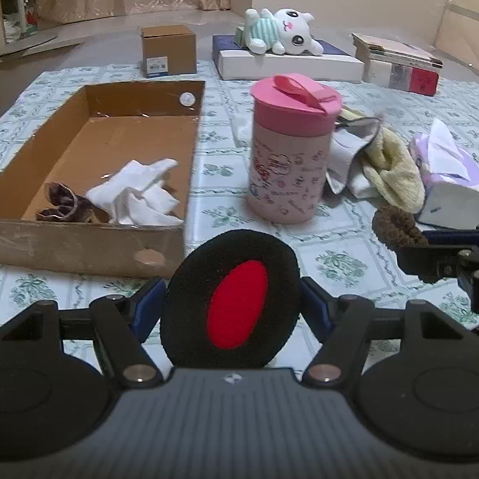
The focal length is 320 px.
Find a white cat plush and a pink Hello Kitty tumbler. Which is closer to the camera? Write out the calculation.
White cat plush: pixel (284, 32), depth ≈ 64.4 cm
Pink Hello Kitty tumbler: pixel (298, 110), depth ≈ 25.9 cm
Depths: 25.9 < 64.4
Answer: pink Hello Kitty tumbler
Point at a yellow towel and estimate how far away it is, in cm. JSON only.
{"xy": [389, 167], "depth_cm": 35.8}
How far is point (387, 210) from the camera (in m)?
0.195
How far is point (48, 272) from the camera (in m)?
0.268
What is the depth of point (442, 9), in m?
1.378
